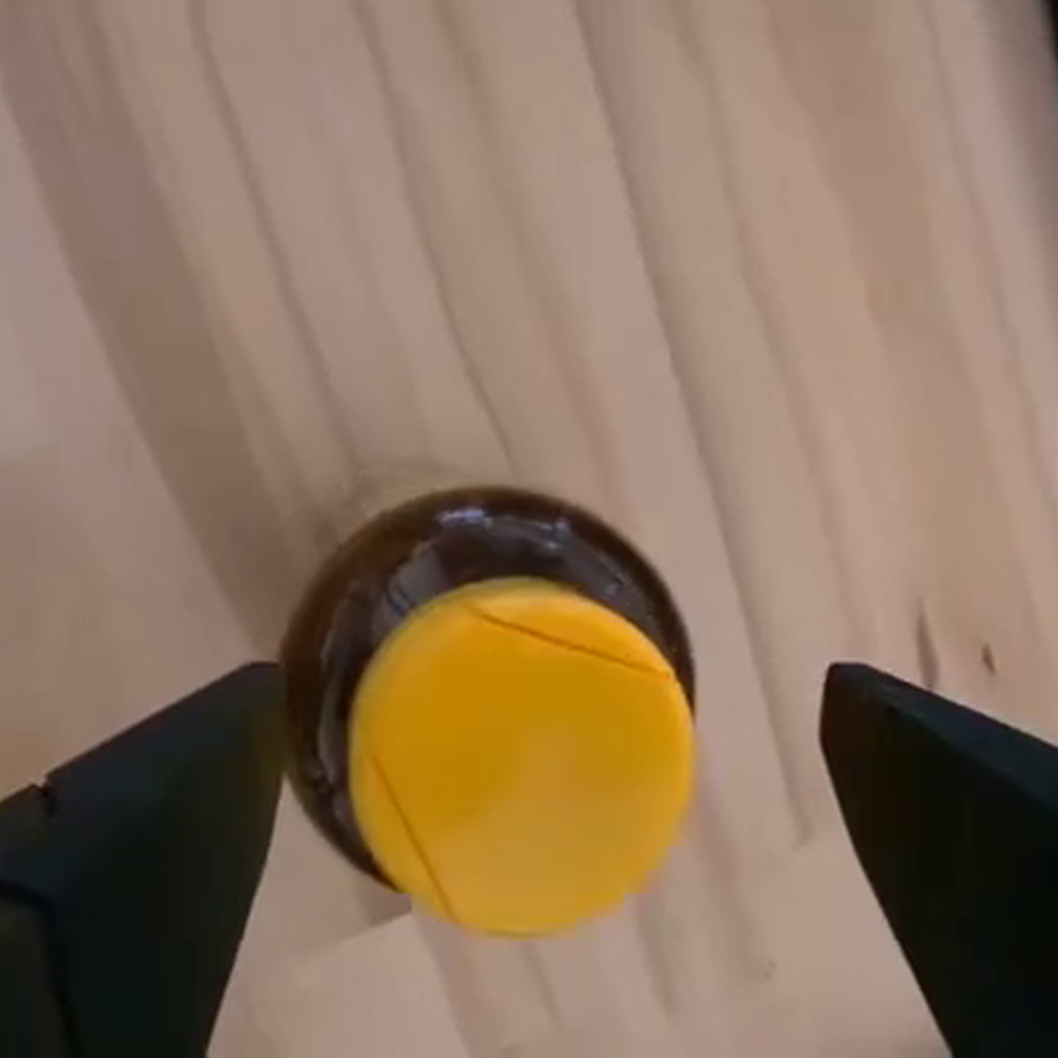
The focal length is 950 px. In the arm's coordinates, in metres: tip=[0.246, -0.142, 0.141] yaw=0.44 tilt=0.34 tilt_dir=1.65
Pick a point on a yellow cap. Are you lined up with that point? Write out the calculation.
Yellow cap: at (518, 709)
Spot straight below the gripper: (541, 672)
Offset right in the image ≈ -0.003 m
Offset up in the image ≈ -0.005 m
Image right, in the arm's axes = (cos(yaw), sin(yaw)) = (cos(0.44), sin(0.44)) = (0.905, 0.426)
Image up, in the arm's axes = (-sin(yaw), cos(yaw)) = (-0.426, 0.905)
Move = offset right × image right + offset up × image up = -0.003 × (0.905, 0.426) + (-0.005) × (-0.426, 0.905) = (-0.001, -0.006) m
Goal = tip + move = (0.246, -0.142) + (-0.001, -0.006) = (0.245, -0.148) m
Length of the move = √((-0.001)² + (-0.006)²) = 0.006 m
Lined up (within 0.02 m)? 0.006 < 0.02, so yes
